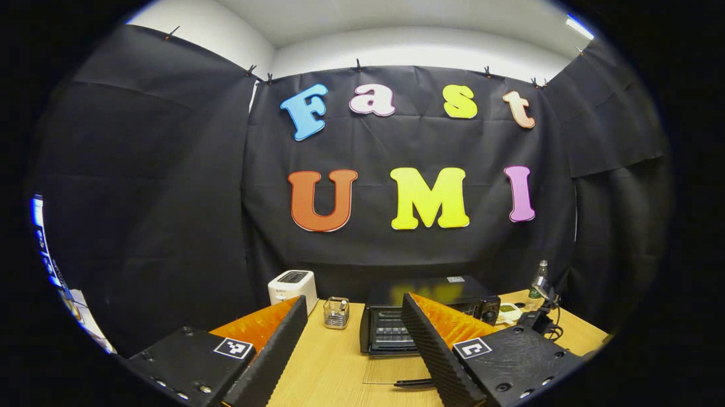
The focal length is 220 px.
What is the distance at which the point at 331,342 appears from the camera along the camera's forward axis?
474mm

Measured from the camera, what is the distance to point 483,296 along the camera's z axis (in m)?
0.40

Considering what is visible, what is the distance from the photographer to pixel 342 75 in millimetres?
1012

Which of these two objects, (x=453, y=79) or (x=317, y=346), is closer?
(x=317, y=346)

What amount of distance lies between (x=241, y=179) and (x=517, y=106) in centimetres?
157.2

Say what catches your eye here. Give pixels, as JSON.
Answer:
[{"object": "worktop", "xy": [327, 388]}]

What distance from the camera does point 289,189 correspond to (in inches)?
36.36

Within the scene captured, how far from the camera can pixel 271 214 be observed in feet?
2.90

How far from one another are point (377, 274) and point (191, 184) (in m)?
0.85

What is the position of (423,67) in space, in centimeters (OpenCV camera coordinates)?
(36.0, -90.4, 97.1)

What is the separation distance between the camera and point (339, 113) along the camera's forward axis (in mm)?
970

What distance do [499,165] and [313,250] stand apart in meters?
0.94

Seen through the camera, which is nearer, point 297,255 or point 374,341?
point 374,341

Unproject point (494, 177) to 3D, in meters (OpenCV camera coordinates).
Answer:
(0.597, -0.134, 0.826)

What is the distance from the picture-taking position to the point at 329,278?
81.1 cm

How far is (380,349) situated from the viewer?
0.40 m

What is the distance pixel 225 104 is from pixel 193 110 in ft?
0.61

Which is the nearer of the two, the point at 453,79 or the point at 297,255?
the point at 297,255
